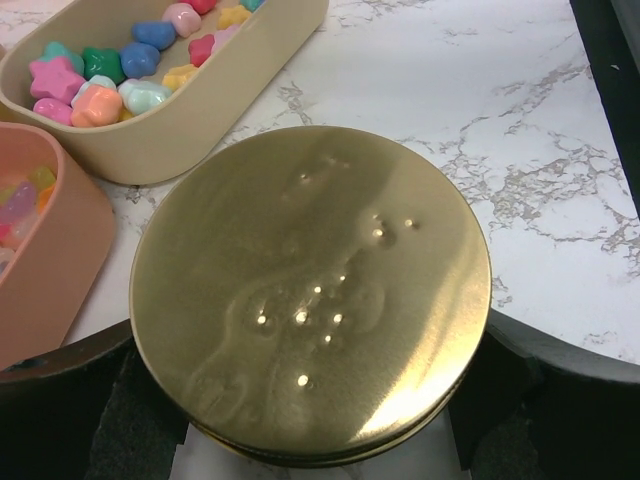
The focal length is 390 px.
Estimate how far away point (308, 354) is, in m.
0.08
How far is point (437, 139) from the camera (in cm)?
19.2
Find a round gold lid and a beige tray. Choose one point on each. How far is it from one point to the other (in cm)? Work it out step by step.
Round gold lid: at (312, 275), depth ≈ 8.4 cm
Beige tray: at (154, 147), depth ≈ 16.9 cm
Offset in the image plane ≈ 8.6 cm
Depth offset = 16.9 - 8.4 = 8.5 cm
Distance = √(offset in the image plane² + depth offset²) = √(8.6² + 8.5²) = 12.1 cm
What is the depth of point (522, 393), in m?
0.08
